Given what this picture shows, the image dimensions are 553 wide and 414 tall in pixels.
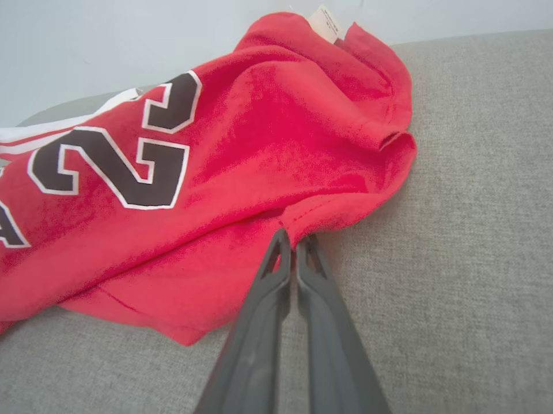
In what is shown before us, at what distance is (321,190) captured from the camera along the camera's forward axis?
13.5 centimetres

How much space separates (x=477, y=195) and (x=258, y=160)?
0.110m

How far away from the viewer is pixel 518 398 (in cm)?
7.7

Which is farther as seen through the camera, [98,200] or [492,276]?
[98,200]

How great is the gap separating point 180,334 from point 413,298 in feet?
0.312

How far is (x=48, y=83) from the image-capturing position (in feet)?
2.046

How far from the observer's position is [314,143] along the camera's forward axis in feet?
0.493

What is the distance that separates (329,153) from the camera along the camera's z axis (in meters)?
0.147

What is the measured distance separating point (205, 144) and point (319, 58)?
8.5 centimetres

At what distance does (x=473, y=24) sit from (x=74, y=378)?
0.484m

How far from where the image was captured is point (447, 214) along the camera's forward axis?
11.8cm

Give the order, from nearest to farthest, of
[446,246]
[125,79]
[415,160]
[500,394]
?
[500,394]
[446,246]
[415,160]
[125,79]

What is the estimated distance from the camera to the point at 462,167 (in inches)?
5.15

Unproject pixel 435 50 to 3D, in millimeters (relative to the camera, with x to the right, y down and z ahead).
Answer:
(131, -130, 220)

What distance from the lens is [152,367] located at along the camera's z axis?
4.82 inches

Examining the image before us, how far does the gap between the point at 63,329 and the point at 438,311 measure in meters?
0.173

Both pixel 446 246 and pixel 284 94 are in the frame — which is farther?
pixel 284 94

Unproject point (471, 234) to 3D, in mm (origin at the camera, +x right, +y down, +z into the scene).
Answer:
(80, 12, 110)

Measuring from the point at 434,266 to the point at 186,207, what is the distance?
0.120m

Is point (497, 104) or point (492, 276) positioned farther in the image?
point (497, 104)

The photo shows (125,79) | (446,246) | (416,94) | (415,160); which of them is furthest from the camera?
(125,79)

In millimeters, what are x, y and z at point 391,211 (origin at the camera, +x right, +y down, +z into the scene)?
(53, 2, 127)

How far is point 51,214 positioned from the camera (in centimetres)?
15.5
